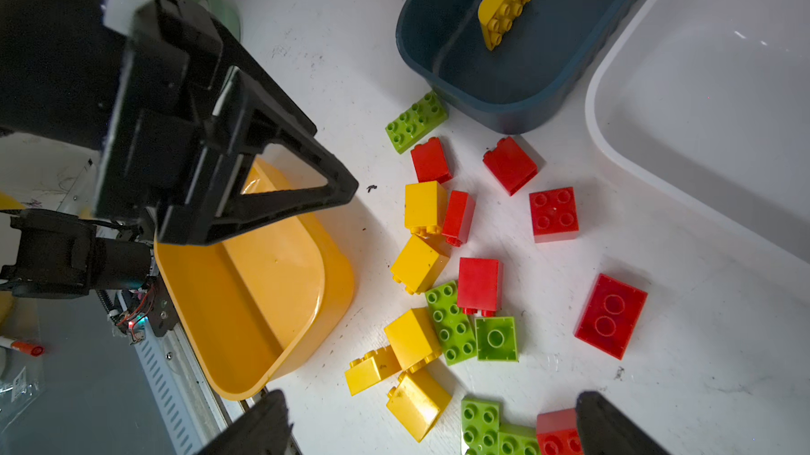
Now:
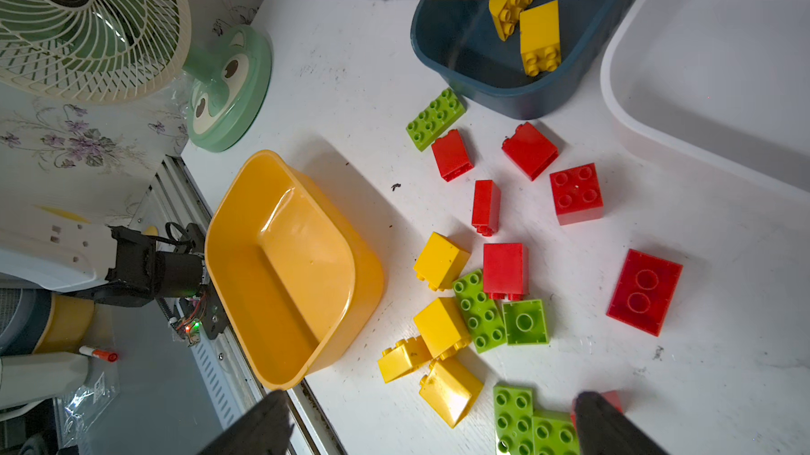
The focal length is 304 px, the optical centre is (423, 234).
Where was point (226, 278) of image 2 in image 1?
[178, 272]
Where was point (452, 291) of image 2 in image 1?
[425, 301]
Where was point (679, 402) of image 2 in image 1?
[635, 421]
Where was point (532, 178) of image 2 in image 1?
[511, 193]
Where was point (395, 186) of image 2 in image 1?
[371, 187]
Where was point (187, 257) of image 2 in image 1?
[133, 245]
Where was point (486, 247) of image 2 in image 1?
[462, 260]
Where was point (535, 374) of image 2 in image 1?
[503, 388]
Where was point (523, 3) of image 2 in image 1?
[512, 15]
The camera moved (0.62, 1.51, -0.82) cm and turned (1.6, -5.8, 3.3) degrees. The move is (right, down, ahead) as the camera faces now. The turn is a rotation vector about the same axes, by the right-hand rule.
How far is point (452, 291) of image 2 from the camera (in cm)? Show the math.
Same point in image 1: (425, 301)
Lens distortion: small
With the camera's turn undone = (425, 301) rotated by (-1.6, 5.8, -3.3) degrees = (460, 309)
Disparity in y = 309 − 291 = 18 px
Pixels from centre = 309 − 234 = 75 px
Depth = (focal length × move down − pixels from centre × move ahead) ÷ disparity = (304 × 1.51 − 75 × (-0.82)) ÷ 18 = (459.04 − (-61.5)) ÷ 18 = 520.54 ÷ 18 = 28.9 cm
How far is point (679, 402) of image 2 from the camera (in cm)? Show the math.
Same point in image 1: (635, 421)
Lens distortion: small, but non-square pixels can throw off triangulation
Estimated depth ≈ 20.8 cm
